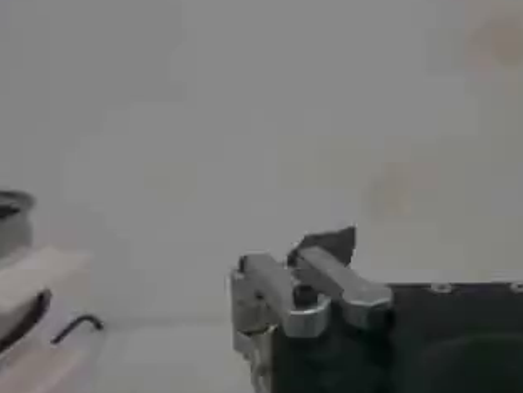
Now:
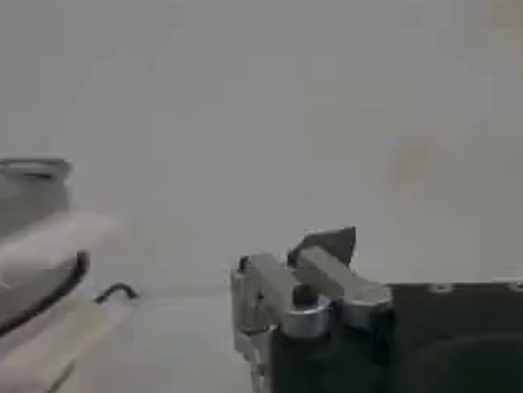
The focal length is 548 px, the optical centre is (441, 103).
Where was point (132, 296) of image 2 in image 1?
[99, 328]
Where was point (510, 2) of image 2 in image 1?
[486, 30]
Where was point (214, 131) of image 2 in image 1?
[189, 157]
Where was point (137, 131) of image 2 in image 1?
[110, 157]
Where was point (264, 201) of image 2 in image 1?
[239, 228]
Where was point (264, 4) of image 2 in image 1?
[241, 30]
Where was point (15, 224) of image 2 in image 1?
out of view
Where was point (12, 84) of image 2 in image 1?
out of view
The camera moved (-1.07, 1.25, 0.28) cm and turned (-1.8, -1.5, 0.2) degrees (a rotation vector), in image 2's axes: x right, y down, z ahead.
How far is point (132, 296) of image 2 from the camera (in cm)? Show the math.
Same point in image 1: (99, 328)
Lens distortion: too large to triangulate
Depth by eye ≈ 67.2 cm
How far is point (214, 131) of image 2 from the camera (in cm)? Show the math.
Same point in image 1: (189, 157)
Lens distortion: small
Corrected for the turn = (189, 157) rotated by (1.8, 1.5, -0.2) degrees = (207, 140)
Parallax in y = 140 - 131 = 9 px, too small to triangulate
Depth by eye ≈ 66.8 cm
